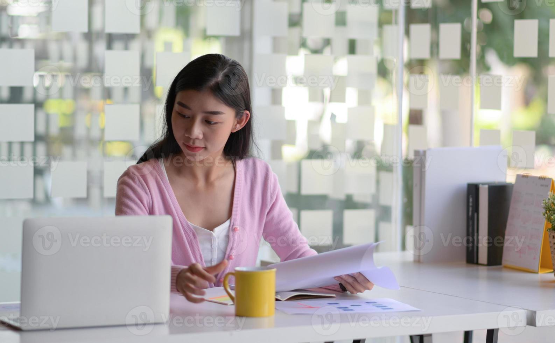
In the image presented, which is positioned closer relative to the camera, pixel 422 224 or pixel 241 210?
pixel 241 210

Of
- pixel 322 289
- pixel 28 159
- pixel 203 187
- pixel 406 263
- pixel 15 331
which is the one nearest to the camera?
pixel 15 331

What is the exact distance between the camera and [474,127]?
3236mm

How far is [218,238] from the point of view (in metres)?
1.67

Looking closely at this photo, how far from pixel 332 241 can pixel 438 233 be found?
3.78 ft

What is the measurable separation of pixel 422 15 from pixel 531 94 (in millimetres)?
682

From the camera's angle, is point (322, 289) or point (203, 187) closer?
point (322, 289)

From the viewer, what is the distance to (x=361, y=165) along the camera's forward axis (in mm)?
3268

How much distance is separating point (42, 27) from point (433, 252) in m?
1.80

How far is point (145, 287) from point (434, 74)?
2.56 meters

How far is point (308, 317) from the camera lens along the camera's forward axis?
47.1 inches

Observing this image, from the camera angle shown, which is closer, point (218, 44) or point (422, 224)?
point (422, 224)

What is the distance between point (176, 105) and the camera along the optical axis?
62.6 inches

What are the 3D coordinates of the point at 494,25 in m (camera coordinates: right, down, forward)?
(1.07, -0.72, 3.22)

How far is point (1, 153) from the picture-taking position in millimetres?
2637

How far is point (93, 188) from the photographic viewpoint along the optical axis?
279 cm

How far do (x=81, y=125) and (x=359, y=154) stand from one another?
1334mm

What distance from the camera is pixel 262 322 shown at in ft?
3.75

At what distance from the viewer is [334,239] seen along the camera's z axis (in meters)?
3.23

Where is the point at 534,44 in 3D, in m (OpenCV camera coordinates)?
(1.11, -0.55, 2.82)

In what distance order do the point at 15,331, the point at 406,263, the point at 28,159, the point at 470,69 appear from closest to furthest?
1. the point at 15,331
2. the point at 406,263
3. the point at 28,159
4. the point at 470,69

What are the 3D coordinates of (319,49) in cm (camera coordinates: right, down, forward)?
(20, -59, 315)

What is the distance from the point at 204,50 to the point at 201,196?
1.37 metres
